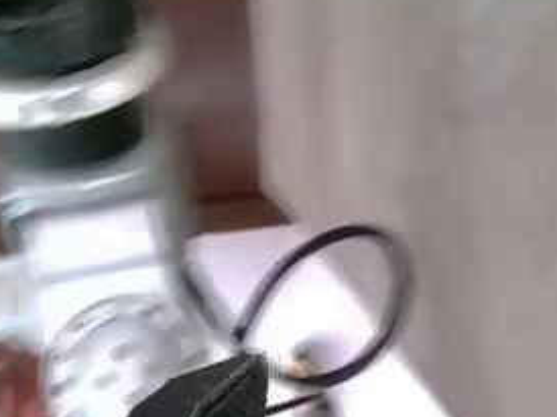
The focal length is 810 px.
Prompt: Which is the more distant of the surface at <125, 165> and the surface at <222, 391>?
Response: the surface at <125, 165>

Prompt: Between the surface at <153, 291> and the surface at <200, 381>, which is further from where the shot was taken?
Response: the surface at <153, 291>

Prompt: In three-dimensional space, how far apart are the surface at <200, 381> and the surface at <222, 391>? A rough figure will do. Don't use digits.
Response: four millimetres

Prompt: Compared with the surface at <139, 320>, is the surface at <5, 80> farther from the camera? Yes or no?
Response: no

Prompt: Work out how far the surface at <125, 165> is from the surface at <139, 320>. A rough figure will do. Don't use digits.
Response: forty-nine millimetres

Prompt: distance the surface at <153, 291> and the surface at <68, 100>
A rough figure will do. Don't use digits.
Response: sixty-seven millimetres

